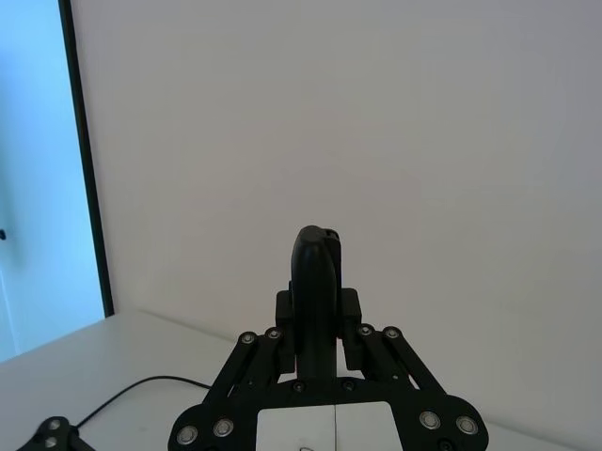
Query: What's the camera's distance to point <50, 211>?
Result: 39.0 inches
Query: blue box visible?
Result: no
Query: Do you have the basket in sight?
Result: no
